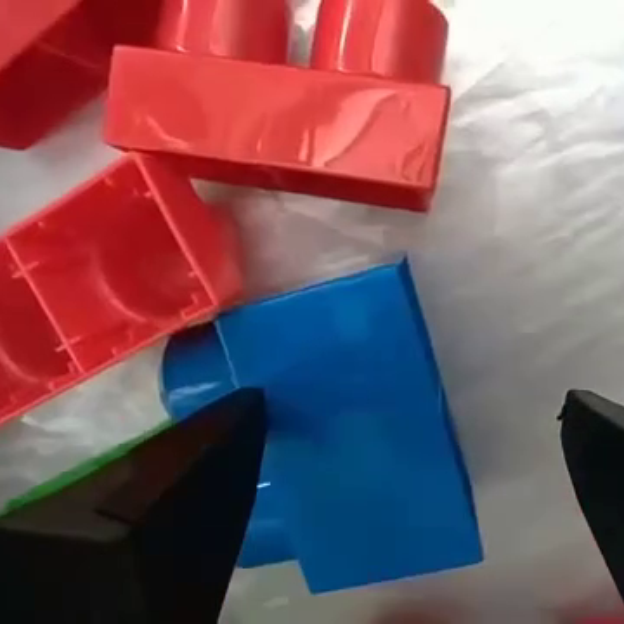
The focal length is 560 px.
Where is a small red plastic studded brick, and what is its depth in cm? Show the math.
Pixel: (326, 129)
Edge pixels: (113, 60), (447, 109)
Apparent size = √((447 − 113)² + (109 − 60)²) = 338 px
Real size ≈ 5.9 cm
Distance = focal length × real size / apparent size = 560 × 5.9 / 338 = 9.8 cm
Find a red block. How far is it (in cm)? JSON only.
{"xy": [115, 269], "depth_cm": 12.0}
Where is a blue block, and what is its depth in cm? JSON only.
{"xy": [326, 345], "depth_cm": 10.9}
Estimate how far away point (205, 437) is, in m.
0.082
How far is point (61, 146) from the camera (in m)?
0.139
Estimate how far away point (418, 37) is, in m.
0.098
